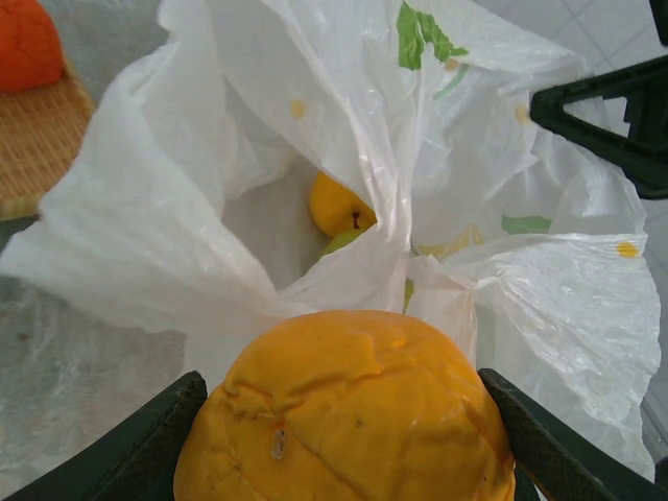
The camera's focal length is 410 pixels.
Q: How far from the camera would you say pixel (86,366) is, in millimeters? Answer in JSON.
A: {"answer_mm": 234}
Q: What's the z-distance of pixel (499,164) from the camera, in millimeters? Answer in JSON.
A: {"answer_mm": 239}
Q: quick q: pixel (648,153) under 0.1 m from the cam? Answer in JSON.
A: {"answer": false}
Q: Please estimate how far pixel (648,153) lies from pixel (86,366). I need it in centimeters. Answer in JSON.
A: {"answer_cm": 32.2}
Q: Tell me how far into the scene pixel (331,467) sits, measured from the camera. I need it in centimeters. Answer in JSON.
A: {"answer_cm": 6.3}
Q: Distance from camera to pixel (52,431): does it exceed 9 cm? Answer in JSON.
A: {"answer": true}
